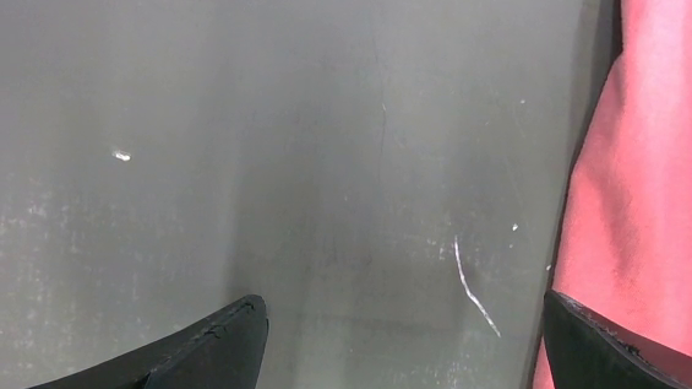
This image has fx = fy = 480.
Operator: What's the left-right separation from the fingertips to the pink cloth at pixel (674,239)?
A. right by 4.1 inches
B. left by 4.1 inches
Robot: A
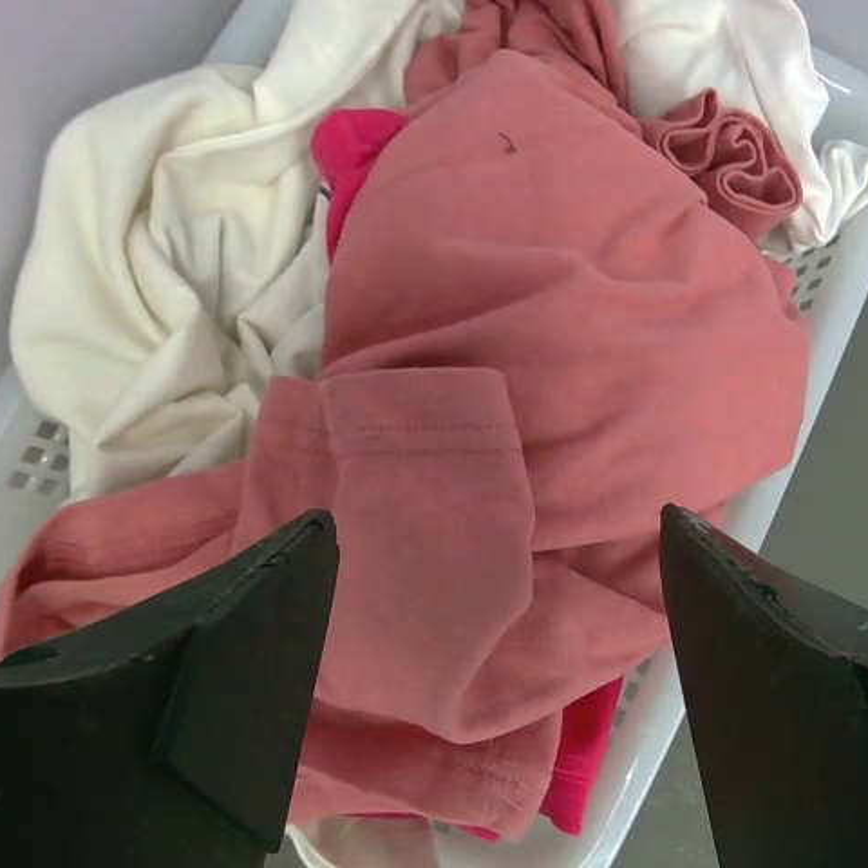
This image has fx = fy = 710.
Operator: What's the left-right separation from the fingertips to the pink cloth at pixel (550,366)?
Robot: Right by 0.6 inches.
